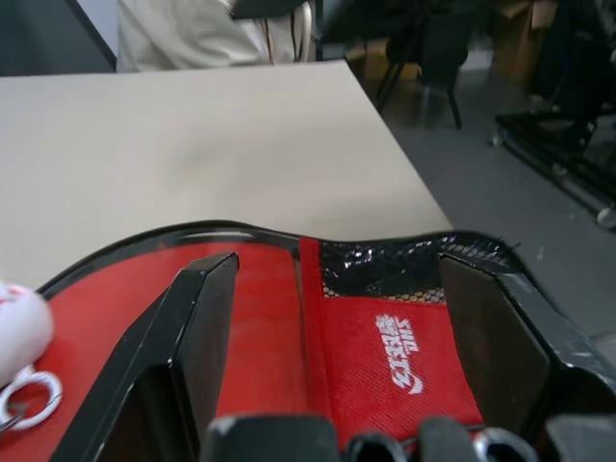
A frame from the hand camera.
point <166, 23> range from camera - 75.0 cm
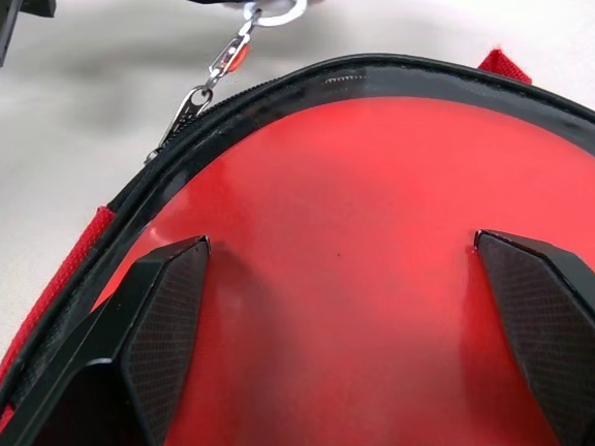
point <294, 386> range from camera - 8.8 cm
